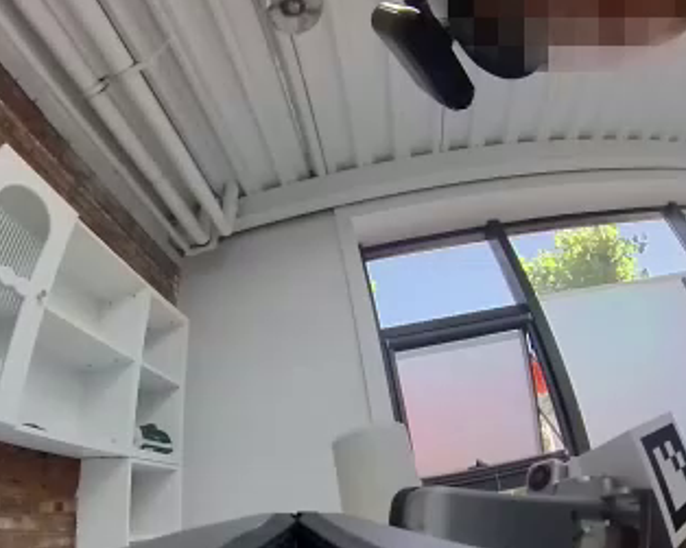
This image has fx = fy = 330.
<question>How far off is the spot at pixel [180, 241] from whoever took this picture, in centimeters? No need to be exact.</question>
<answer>189 centimeters</answer>
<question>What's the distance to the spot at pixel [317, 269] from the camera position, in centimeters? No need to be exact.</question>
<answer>195 centimeters</answer>
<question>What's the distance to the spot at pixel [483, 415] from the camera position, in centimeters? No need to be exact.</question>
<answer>172 centimeters</answer>
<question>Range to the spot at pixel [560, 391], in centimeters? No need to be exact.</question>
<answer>160 centimeters</answer>
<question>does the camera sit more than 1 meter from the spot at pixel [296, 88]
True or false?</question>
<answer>True</answer>
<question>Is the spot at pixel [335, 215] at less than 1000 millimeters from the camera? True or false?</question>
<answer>False</answer>
